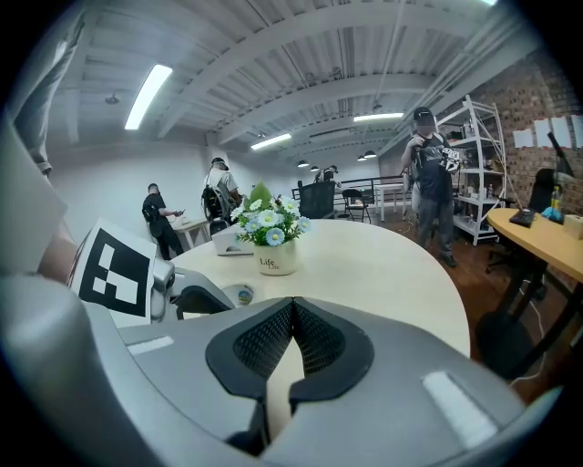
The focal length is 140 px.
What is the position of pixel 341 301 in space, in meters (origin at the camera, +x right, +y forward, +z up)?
(0.080, 0.218, -0.127)

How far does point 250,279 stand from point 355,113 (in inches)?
184.62

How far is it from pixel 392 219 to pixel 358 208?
0.95 m

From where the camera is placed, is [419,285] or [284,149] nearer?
[419,285]

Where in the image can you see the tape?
[241,293]

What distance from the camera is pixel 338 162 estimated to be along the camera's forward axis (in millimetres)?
4672

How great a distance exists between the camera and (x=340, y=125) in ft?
11.08

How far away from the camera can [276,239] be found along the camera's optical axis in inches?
10.20

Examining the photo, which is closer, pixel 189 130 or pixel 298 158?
pixel 189 130

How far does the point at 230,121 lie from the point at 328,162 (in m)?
3.93

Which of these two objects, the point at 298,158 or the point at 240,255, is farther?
the point at 298,158

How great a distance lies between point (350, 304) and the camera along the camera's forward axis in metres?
0.21

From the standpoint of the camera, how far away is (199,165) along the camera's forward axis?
9.000 ft

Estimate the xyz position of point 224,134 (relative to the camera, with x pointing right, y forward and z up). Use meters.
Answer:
(-1.766, 2.809, 2.352)

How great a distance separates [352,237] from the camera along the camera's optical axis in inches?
18.36

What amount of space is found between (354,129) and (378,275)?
5042 millimetres

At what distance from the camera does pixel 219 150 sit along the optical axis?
10.061ft

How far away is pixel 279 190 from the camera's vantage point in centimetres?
498.4
